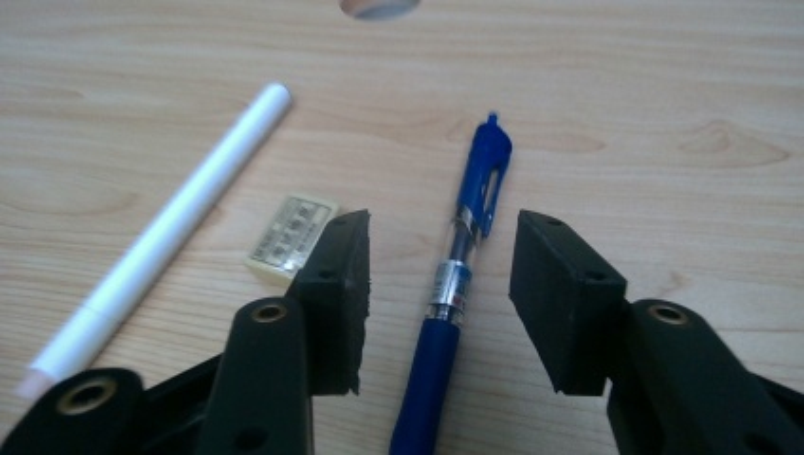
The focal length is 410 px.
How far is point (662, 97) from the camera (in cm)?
18.1
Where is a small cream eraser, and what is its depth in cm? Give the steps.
Position in the image: (292, 236)
Endpoints: (268, 271), (314, 200)
Apparent size = √((314 − 268)² + (271 − 200)²) = 85 px
Physical size ≈ 3.0 cm
Distance = focal length × physical size / apparent size = 410 × 3.0 / 85 = 14.5 cm
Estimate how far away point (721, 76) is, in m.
0.18
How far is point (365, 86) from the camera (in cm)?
20.2
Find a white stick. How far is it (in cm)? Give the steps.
Position in the image: (162, 236)
Endpoints: (30, 399), (288, 94)
Apparent size = √((288 − 30)² + (399 − 94)²) = 399 px
Physical size ≈ 14.4 cm
Distance = focal length × physical size / apparent size = 410 × 14.4 / 399 = 14.8 cm
